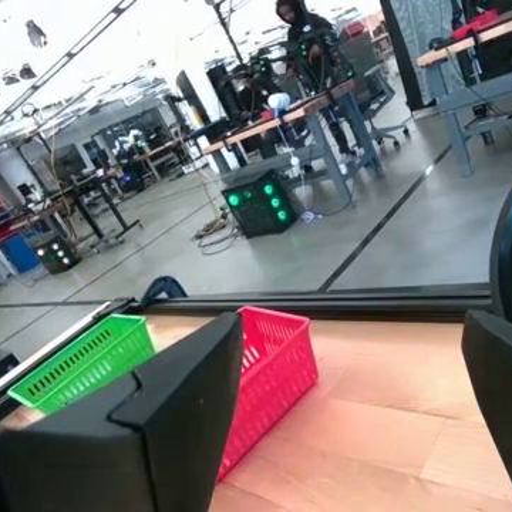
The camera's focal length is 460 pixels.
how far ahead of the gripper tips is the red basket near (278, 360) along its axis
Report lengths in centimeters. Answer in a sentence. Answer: In the pointing direction, the distance still to close between the jaws and the red basket near (278, 360) is 21.7 cm.
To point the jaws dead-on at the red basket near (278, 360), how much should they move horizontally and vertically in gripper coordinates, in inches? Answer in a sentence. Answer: To center the red basket near (278, 360) on the tool axis, the gripper moves 1.6 in left and 6.0 in down.
